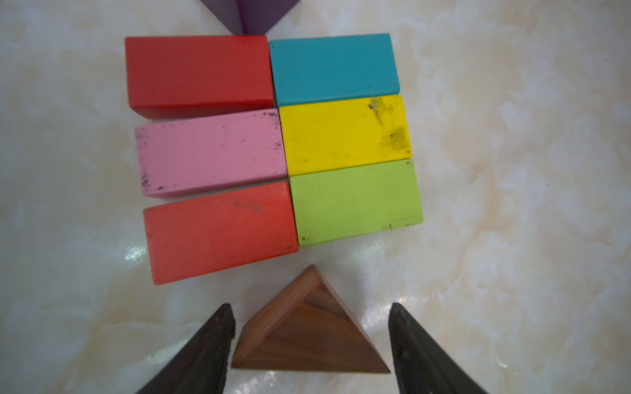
What distance separates the brown wedge at x=307, y=337 from the camera? 8.2 centimetres
What does the rectangle at x=273, y=150 measure across? 2.9 centimetres
What depth would a depth sensor at the camera report for the purple wedge at x=245, y=13? 9.5 centimetres
Give an estimate of the overall length of the rectangle at x=273, y=150. 5.9 centimetres
